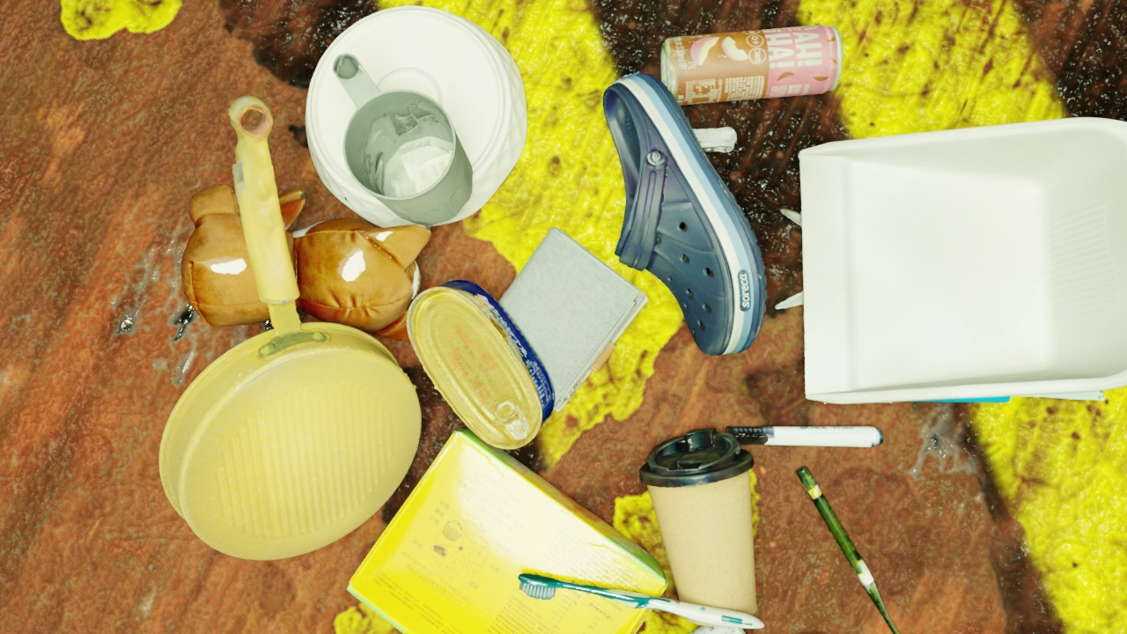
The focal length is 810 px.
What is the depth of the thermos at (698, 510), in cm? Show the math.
Opposite edges: (697, 429), (700, 604)
Actual size across the view: about 14.3 cm
Size in the image = sqrt((700 - 697)^2 + (604 - 429)^2) = 175 px
Distance from the camera = focal length * actual size / size in the image = 810 * 14.3 / 175 = 66.2 cm
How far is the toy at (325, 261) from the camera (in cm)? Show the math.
Opposite edges: (181, 258), (420, 274)
Actual size across the view: about 20.3 cm
Size in the image = sqrt((420 - 181)^2 + (274 - 258)^2) = 240 px
Distance from the camera = focal length * actual size / size in the image = 810 * 20.3 / 240 = 68.5 cm
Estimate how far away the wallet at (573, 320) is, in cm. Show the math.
Opposite edges: (644, 293), (554, 410)
Actual size across the view: about 12.7 cm
Size in the image = sqrt((644 - 554)^2 + (410 - 293)^2) = 148 px
Distance from the camera = focal length * actual size / size in the image = 810 * 12.7 / 148 = 69.5 cm
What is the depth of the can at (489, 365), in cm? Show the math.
Opposite edges: (421, 291), (535, 437)
Actual size across the view: about 15.2 cm
Size in the image = sqrt((535 - 421)^2 + (437 - 291)^2) = 185 px
Distance from the camera = focal length * actual size / size in the image = 810 * 15.2 / 185 = 66.6 cm
